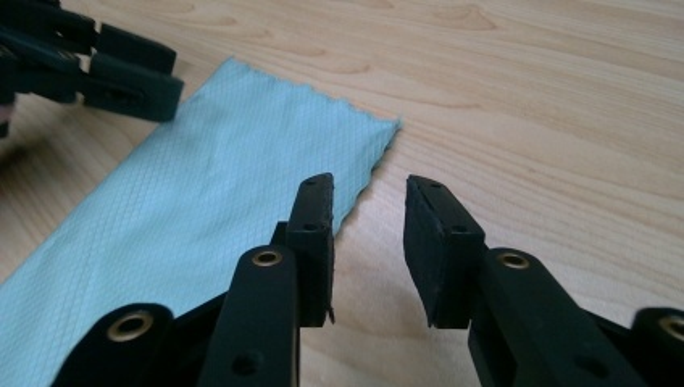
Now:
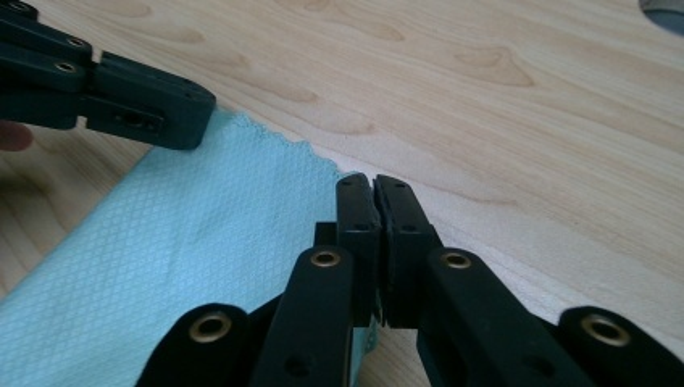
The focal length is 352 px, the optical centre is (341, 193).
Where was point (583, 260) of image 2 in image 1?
[529, 137]
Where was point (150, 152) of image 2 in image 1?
moved
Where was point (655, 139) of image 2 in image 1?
[591, 55]
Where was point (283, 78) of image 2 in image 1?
[299, 41]
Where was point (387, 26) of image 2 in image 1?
out of view
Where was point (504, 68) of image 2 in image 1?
[472, 19]
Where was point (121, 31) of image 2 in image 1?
[173, 23]
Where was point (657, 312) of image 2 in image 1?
[583, 164]
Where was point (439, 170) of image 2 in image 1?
[420, 90]
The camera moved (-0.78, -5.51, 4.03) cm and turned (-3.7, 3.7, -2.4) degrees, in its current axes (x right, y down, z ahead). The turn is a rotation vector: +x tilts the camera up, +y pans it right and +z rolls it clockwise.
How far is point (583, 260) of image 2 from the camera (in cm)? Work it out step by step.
Same point in image 1: (529, 137)
Lens distortion: small
Without the rotation = (529, 137) rotated by (3.7, -3.7, 2.4) degrees = (505, 123)
Shift in y = 123 - 260 = -137 px
Pixels from centre = 123 - 193 = -70 px
Depth = (focal length · move down - pixels from centre · move ahead) / shift = (352 · (-5.51) - (-70) · 4.03) / (-137) = (-1939.52 - (-282.1)) / (-137) = -1657.42 / (-137) = 12.1 cm
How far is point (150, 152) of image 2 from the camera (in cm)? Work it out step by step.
Same point in image 1: it moved, so can't triangulate
Depth by eye ≈ 13.8 cm
